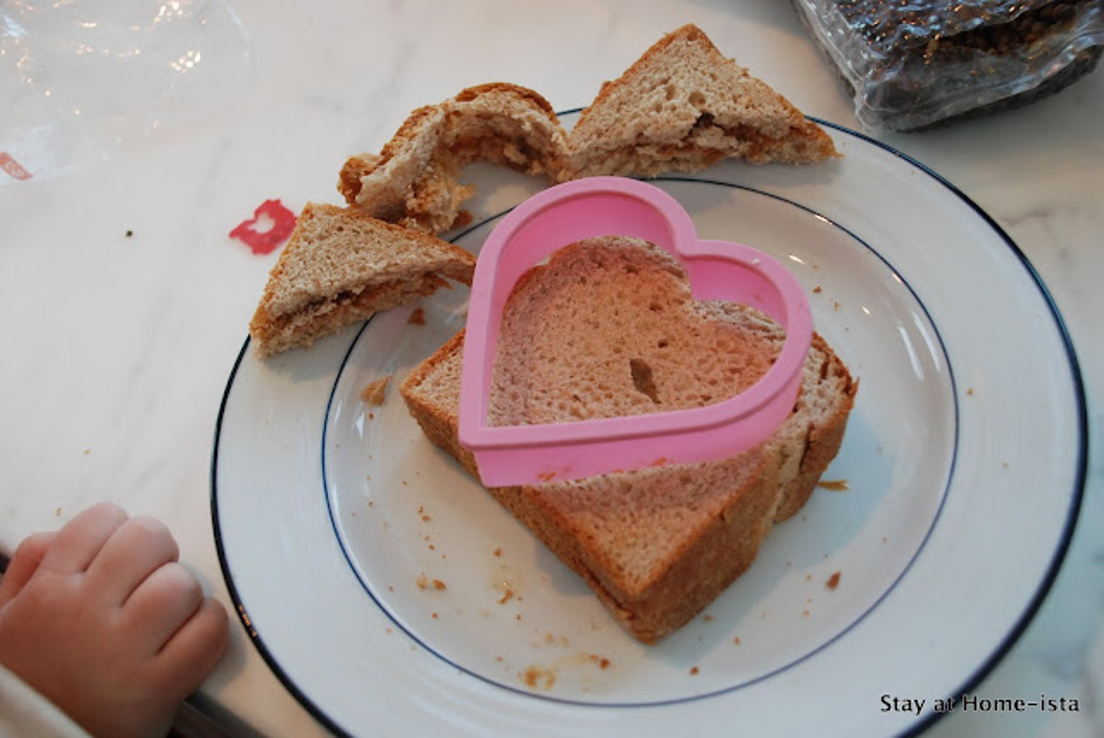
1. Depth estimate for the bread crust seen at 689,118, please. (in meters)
0.350 m
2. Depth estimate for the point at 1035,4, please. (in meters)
0.340 m
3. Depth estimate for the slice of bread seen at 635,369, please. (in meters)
0.323 m
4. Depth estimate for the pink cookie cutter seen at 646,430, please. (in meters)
0.284 m
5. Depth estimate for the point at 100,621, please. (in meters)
0.299 m
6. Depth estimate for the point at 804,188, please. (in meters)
0.355 m
